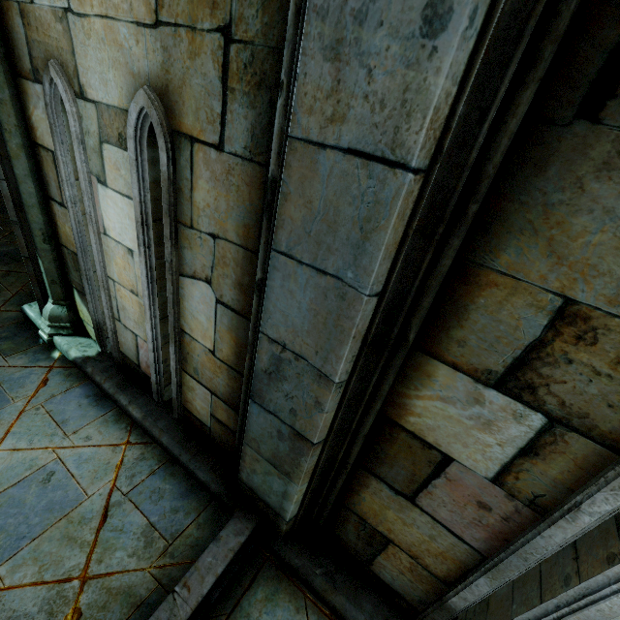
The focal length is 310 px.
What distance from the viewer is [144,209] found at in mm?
2016

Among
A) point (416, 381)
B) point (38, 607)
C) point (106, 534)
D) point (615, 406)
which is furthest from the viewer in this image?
point (106, 534)

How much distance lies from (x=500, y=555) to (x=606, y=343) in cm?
115

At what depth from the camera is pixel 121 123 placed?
6.12 ft

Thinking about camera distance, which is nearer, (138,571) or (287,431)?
(287,431)

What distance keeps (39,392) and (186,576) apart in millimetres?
2268

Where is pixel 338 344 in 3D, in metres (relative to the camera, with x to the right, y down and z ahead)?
(0.12, 0.14, 1.30)

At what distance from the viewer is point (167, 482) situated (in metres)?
2.56

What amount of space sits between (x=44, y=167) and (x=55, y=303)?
1439 millimetres

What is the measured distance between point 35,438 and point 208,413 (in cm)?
150

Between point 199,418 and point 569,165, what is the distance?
2.89 meters

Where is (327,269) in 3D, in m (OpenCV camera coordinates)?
(0.07, -0.16, 1.20)

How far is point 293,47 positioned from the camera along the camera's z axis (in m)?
1.14

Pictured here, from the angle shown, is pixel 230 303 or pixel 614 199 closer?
pixel 614 199

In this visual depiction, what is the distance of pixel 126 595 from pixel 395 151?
2.89 m

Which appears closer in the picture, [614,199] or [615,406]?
[614,199]

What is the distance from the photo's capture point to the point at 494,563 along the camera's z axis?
1480 millimetres

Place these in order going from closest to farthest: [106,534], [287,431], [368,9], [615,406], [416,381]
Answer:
[368,9], [615,406], [416,381], [287,431], [106,534]

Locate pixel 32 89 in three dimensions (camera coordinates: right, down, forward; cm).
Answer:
(-204, -162, 228)

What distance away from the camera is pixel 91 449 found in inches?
105

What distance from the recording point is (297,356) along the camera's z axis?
4.81 ft

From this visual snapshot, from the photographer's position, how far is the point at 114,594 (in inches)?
77.3

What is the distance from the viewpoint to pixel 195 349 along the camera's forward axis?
7.71ft
